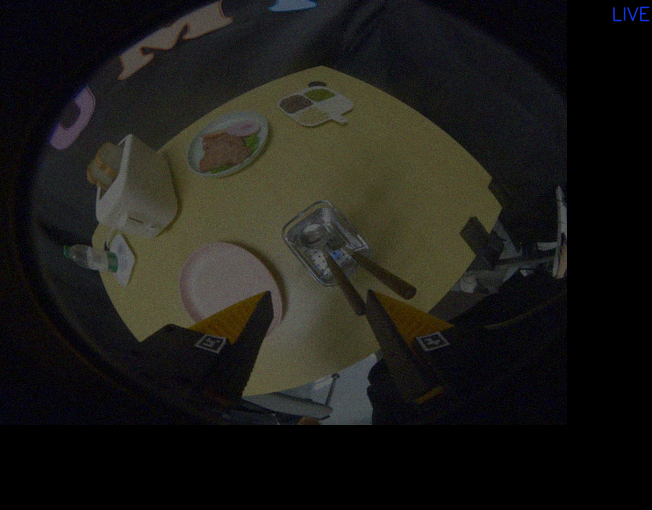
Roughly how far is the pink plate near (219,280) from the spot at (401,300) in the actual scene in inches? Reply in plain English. The 3D distance between the pink plate near (219,280) and the spot at (401,300) comes to 12.8 inches.
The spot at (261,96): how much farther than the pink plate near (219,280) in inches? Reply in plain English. The additional distance from the camera to the spot at (261,96), beyond the pink plate near (219,280), is 6.5 inches.
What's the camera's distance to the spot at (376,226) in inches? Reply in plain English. The distance from the camera to the spot at (376,226) is 12.1 inches.
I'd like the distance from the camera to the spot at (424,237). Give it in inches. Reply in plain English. The camera sees the spot at (424,237) at a depth of 11.0 inches.
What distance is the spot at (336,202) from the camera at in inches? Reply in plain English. The distance between the lens and the spot at (336,202) is 13.2 inches.
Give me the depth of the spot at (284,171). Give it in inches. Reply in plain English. The distance between the lens and the spot at (284,171) is 14.9 inches.
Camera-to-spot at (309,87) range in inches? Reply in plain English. The depth of the spot at (309,87) is 18.6 inches.
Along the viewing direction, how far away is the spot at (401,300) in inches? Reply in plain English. The spot at (401,300) sits 9.8 inches from the camera.
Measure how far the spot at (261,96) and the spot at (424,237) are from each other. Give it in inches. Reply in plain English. The estimated distance from the spot at (424,237) to the spot at (261,96) is 23.7 inches.
